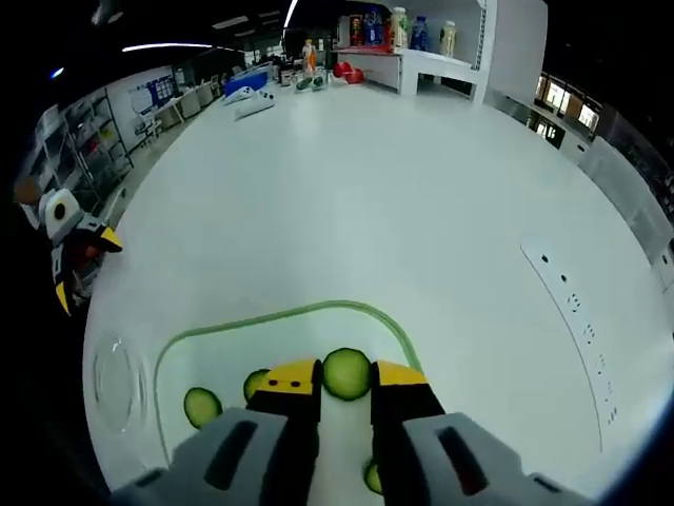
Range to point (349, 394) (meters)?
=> Estimated at 0.106 meters.
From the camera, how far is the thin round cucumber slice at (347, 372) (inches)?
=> About 4.2 inches.
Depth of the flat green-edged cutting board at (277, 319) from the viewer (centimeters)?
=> I'd say 14.5 centimeters.
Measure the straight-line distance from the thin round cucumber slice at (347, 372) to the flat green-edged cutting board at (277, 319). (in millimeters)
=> Straight line: 65 millimeters.
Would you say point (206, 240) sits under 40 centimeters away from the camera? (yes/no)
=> yes
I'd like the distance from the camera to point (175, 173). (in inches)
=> Looks like 12.3 inches.
